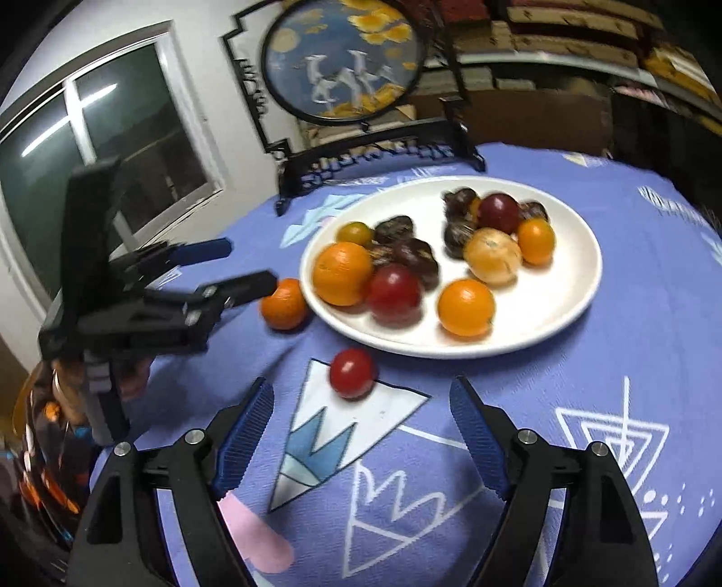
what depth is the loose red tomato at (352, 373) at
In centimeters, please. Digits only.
15
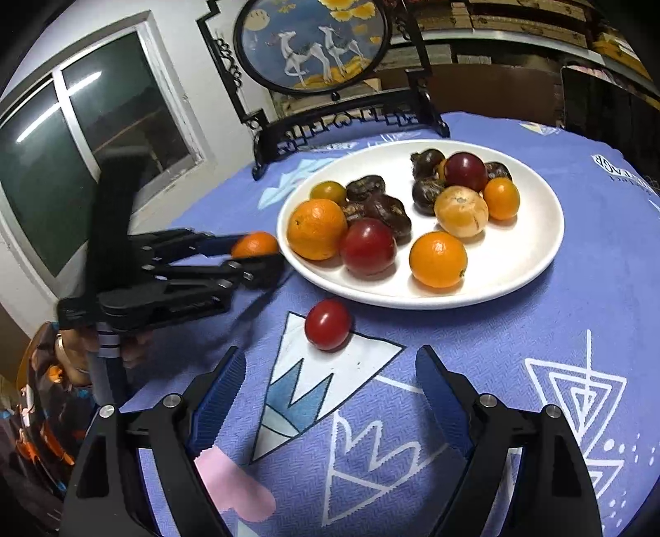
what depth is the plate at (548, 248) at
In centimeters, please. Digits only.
12
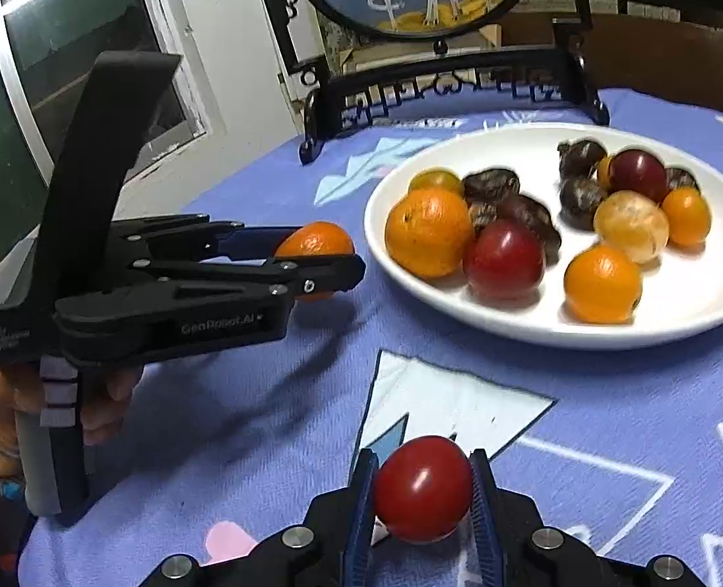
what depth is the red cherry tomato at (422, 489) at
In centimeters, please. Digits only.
9
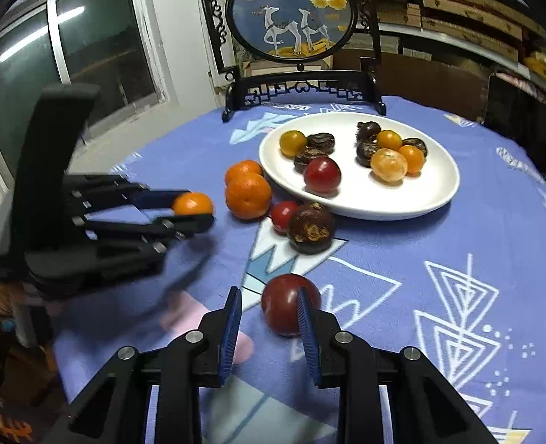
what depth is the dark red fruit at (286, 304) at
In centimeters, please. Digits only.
13
